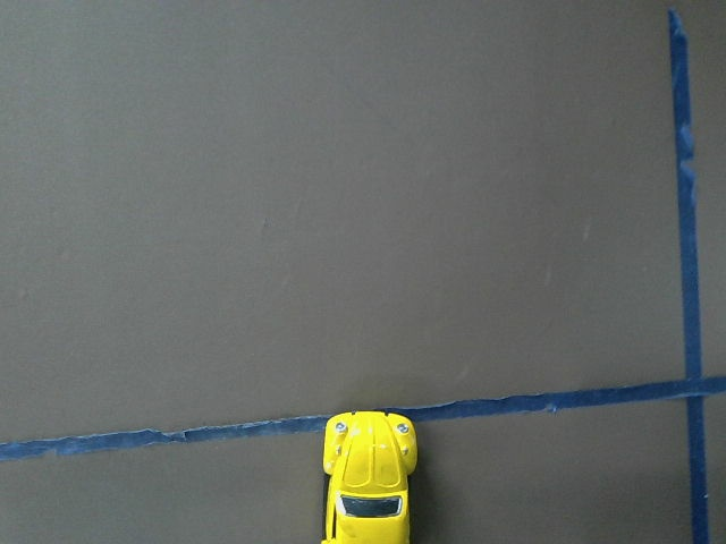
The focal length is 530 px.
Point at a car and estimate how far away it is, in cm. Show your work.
Pixel: (369, 448)
Edges: (326, 477), (407, 478)
Size in the image = √((407 − 326)² + (478 − 477)²) = 81 px
True size ≈ 4.1 cm
Distance = focal length × true size ÷ size in the image = 530 × 4.1 ÷ 81 = 26.8 cm
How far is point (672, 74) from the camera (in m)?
0.284
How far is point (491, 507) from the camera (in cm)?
29.2
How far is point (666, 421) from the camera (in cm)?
29.6
